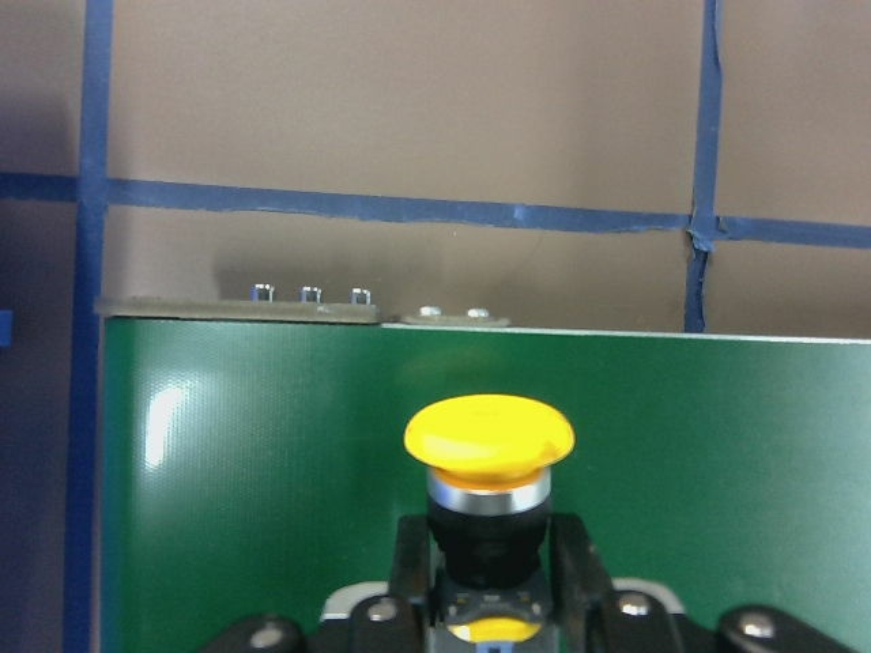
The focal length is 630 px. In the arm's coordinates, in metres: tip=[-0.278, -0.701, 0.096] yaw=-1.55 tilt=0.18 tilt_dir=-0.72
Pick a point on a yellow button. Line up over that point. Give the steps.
Yellow button: at (487, 438)
Going straight down, the gripper lands at: (488, 555)
Error right in the picture ~ -0.003 m
Error up in the picture ~ 0.033 m
Picture right, in the arm's axes = (cos(yaw), sin(yaw)) = (cos(-1.55), sin(-1.55)) = (0.021, -1.000)
Picture up, in the arm's axes = (-sin(yaw), cos(yaw)) = (1.000, 0.021)
Move = error right * picture right + error up * picture up = -0.003 * (0.021, -1.000) + 0.033 * (1.000, 0.021) = (0.033, 0.004) m
New position = tip + move = (-0.278, -0.701) + (0.033, 0.004) = (-0.245, -0.697) m
Distance to move = sqrt(0.033**2 + 0.004**2) = 0.033 m
Lined up before moving (within 0.02 m)? 0.033 >= 0.02, so no
